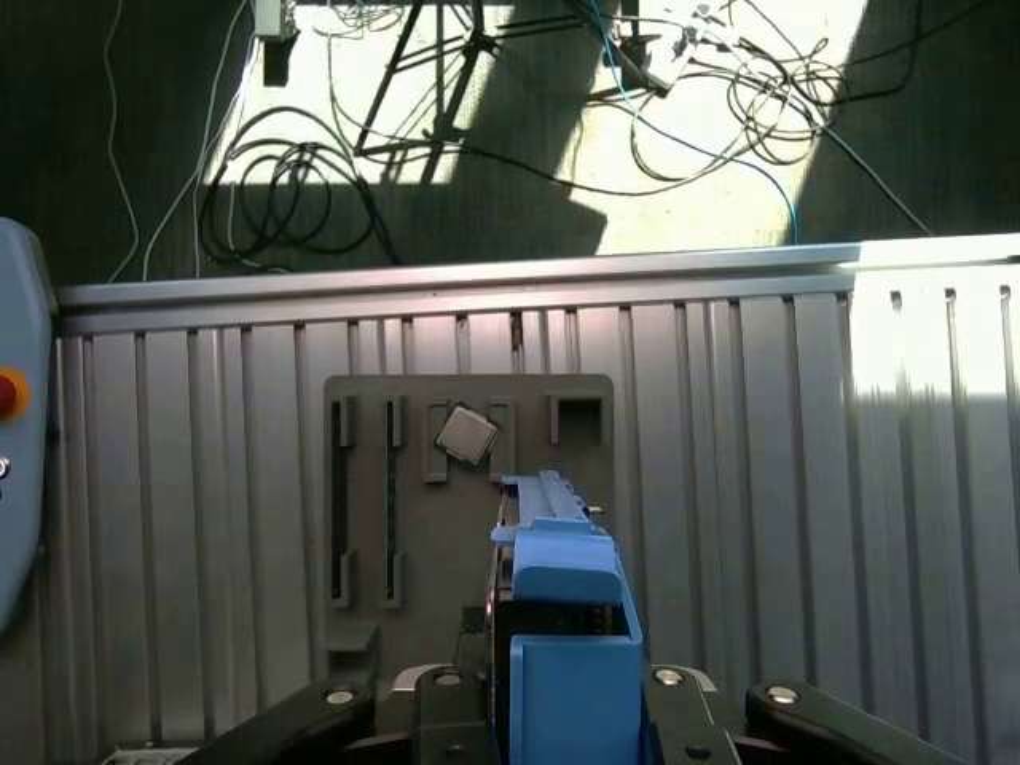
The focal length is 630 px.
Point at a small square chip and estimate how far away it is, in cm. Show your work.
Pixel: (466, 432)
Opposite edges: (443, 424), (491, 448)
Span in pixels = sqrt((491 - 443)^2 + (448 - 424)^2) = 54 px
Real span ≈ 3.8 cm
Distance from the camera = focal length * real span / span in pixels = 630 * 3.8 / 54 = 44.3 cm
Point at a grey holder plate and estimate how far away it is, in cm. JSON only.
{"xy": [464, 480], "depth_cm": 44.7}
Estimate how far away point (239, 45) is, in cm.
133.3
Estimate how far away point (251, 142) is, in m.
1.33
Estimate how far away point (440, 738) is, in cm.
9.0
